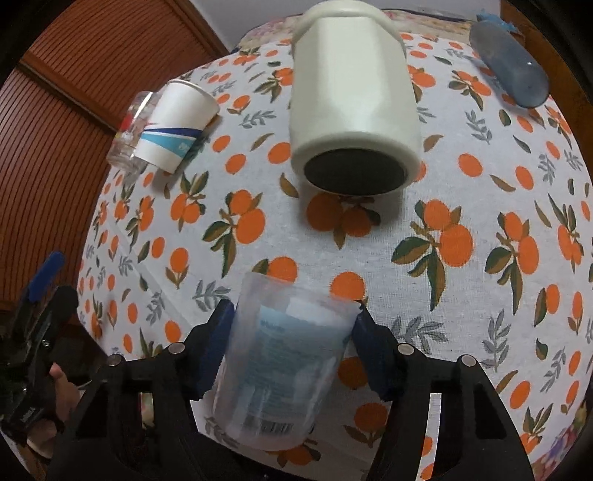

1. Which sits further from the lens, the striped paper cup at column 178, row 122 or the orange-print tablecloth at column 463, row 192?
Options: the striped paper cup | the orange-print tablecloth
the striped paper cup
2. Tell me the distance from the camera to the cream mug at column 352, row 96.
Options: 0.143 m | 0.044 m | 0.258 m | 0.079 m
0.079 m
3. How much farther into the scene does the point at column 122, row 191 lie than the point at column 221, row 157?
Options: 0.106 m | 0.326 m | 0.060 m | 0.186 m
0.060 m
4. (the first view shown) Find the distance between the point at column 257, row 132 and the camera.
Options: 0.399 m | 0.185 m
0.185 m
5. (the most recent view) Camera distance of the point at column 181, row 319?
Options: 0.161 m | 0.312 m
0.161 m
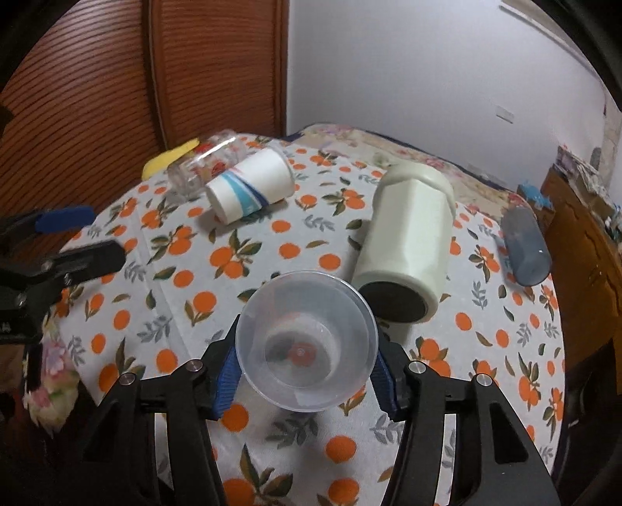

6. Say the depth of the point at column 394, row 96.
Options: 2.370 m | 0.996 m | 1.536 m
1.536 m
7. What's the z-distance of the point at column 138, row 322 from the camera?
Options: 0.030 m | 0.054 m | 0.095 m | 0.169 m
0.169 m
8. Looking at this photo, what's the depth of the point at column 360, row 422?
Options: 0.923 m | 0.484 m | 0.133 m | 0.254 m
0.133 m
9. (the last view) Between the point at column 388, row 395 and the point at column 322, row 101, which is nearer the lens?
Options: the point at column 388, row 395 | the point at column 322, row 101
the point at column 388, row 395
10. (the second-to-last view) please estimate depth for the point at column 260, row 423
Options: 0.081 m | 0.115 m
0.081 m
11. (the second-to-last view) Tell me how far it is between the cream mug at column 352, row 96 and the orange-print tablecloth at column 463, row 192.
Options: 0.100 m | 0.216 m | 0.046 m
0.100 m
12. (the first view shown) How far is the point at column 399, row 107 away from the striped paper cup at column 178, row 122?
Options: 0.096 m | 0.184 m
0.184 m
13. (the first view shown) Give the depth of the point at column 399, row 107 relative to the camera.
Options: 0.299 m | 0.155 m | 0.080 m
0.080 m
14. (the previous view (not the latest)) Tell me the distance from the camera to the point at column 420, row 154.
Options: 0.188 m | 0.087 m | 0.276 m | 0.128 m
0.087 m
